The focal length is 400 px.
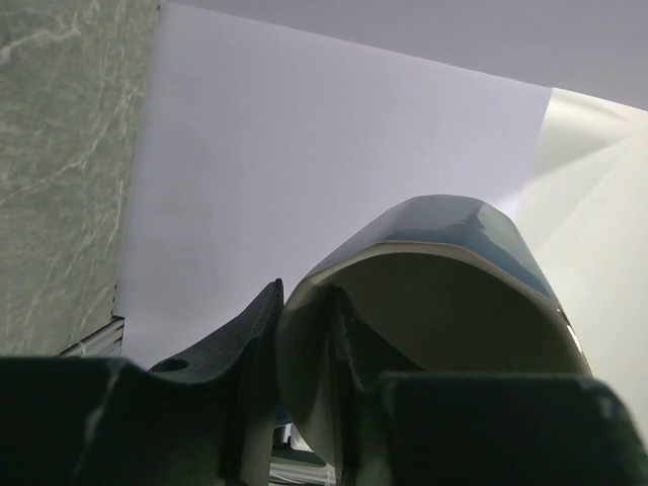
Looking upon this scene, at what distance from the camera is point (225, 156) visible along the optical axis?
88.8 centimetres

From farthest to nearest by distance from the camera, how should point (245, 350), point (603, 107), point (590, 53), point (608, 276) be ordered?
point (608, 276) > point (603, 107) > point (590, 53) > point (245, 350)

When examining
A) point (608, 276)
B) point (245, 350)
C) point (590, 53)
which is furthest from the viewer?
point (608, 276)

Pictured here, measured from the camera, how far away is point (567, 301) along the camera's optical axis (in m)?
1.028

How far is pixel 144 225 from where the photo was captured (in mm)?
896

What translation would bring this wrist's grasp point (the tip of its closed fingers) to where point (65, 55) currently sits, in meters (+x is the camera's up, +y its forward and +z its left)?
(0.281, 0.392, 0.350)

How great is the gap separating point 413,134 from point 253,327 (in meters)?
0.876

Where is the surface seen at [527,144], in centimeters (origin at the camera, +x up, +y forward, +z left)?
(23.6, 91.7, -47.7)

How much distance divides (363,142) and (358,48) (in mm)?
206

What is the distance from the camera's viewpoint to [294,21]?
832mm

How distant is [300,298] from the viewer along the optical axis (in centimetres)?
12.3

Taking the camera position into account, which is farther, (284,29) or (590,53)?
(284,29)

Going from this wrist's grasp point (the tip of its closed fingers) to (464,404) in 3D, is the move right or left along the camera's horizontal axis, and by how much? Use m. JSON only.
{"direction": "right", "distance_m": 0.018}

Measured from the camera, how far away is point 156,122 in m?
0.872

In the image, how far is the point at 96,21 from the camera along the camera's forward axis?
0.597 meters

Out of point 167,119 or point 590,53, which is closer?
point 590,53

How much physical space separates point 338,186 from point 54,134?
21.53 inches

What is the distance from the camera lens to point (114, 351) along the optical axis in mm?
894

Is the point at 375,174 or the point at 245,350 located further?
the point at 375,174

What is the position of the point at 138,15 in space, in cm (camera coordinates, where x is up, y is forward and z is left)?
(42.0, 71.7, 33.7)

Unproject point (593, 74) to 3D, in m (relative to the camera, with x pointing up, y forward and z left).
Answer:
(0.355, 0.813, -0.563)

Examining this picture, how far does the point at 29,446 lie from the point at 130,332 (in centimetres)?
100.7

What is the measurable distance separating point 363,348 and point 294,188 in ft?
2.732

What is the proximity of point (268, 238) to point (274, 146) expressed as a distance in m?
0.208

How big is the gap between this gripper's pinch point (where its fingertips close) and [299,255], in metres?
0.772

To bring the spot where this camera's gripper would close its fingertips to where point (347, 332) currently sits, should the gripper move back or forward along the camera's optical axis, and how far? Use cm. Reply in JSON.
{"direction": "back", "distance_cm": 5.3}

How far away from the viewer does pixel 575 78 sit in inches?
33.37
